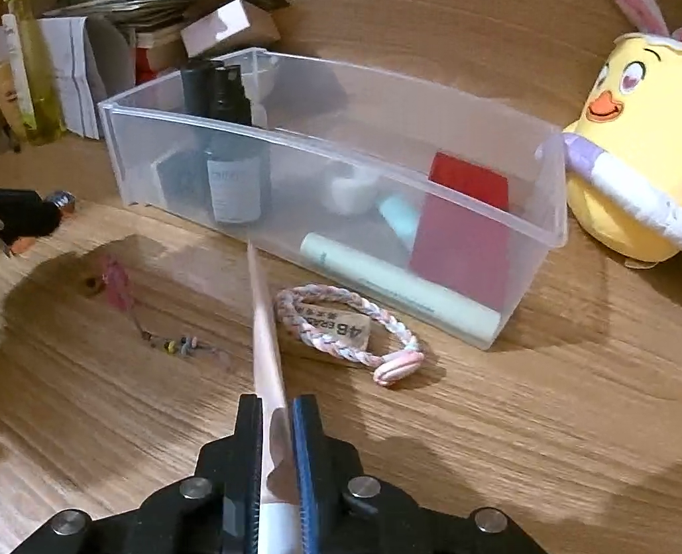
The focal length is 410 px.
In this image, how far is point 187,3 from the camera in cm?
30.8

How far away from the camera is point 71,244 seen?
0.219 meters

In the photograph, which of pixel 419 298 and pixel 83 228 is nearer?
pixel 419 298

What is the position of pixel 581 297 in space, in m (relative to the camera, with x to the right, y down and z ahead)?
(0.155, 0.010, 0.229)

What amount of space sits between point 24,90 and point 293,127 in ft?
0.928

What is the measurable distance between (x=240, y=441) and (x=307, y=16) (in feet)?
1.321

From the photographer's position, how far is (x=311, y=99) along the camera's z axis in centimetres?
31.6

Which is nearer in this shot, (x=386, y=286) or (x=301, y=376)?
(x=301, y=376)

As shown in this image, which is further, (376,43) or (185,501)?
(376,43)

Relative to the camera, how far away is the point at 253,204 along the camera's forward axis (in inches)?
8.07

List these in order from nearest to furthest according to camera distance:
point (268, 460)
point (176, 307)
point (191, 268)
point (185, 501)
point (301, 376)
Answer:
point (185, 501), point (268, 460), point (301, 376), point (176, 307), point (191, 268)

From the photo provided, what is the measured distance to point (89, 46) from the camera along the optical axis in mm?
267

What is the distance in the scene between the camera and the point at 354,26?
34.9 centimetres

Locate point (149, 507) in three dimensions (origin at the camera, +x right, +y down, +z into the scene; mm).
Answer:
(-35, 44, 63)

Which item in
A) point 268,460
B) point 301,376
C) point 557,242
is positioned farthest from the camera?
point 301,376

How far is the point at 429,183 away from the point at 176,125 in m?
0.130

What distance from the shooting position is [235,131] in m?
0.176

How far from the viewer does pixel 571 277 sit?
0.793ft

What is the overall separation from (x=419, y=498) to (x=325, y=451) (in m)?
0.068

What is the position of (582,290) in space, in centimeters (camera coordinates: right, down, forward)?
(15.8, 0.6, 23.4)

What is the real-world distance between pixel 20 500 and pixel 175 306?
11.9cm

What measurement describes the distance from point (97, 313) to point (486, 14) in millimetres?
387

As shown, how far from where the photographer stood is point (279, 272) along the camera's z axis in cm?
21.6
